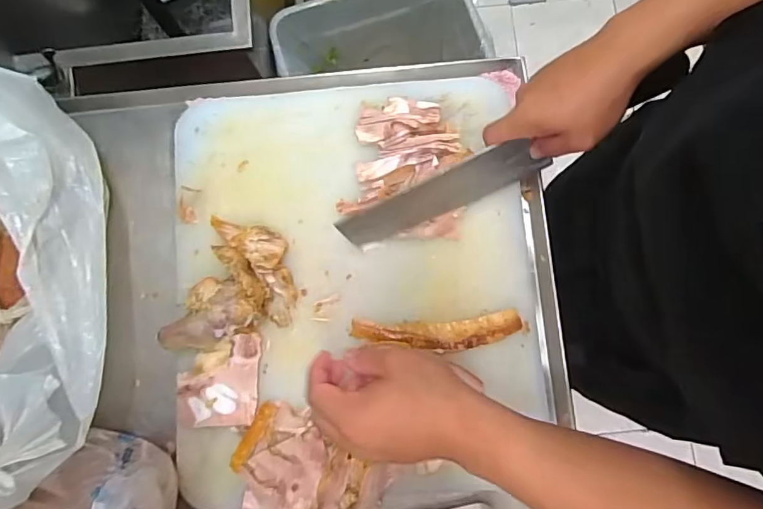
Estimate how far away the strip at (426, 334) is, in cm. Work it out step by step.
Endpoints: (353, 337), (524, 325)
Physical size ≈ 16.2 cm
Apparent size = √((524 − 353)² + (337 − 325)²) = 171 px
Focal length ≈ 510 px
Depth = focal length × physical size / apparent size = 510 × 16.2 / 171 = 48.3 cm
